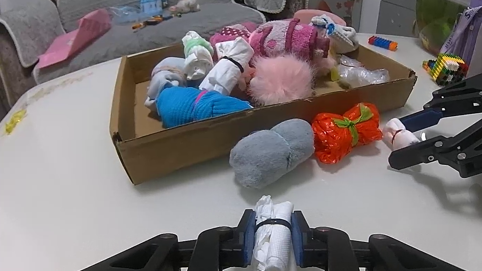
Query: If you number the objects in this photo along a horizontal line so that the grey sock @ (261, 157) gets a smaller number than the purple bottle @ (475, 38), do you start counting from the left or right?
Result: left
Query: When the purple bottle @ (475, 38) is dragged toward the photo's centre, which side of it leads, right or left?
Result: left
